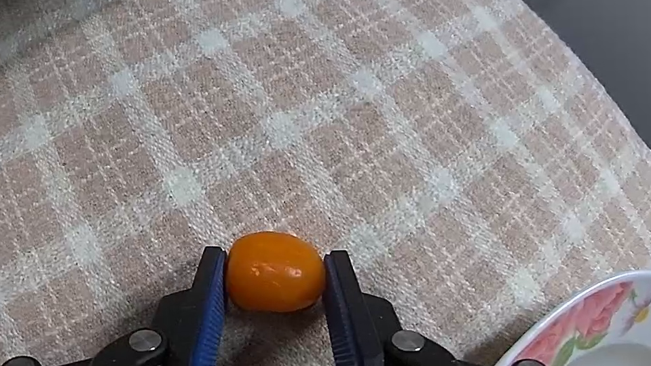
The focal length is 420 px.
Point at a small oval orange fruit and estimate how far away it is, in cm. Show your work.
Location: (275, 281)
Endpoints: (225, 268), (324, 276)
Span in pixels = sqrt((324 - 225)^2 + (276 - 268)^2) = 99 px
Real span: about 2.8 cm
Depth = focal length * real span / span in pixels = 420 * 2.8 / 99 = 11.9 cm
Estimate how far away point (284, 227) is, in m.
0.132
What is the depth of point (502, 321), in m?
0.120
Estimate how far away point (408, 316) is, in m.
0.122
